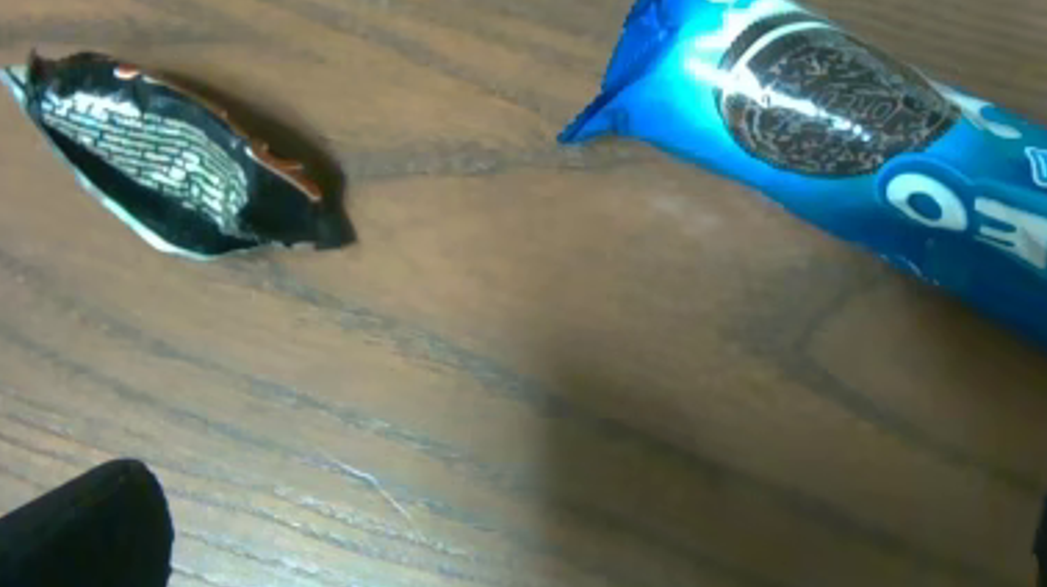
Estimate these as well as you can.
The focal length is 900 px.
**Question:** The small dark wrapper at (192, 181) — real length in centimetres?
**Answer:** Around 7.2 cm

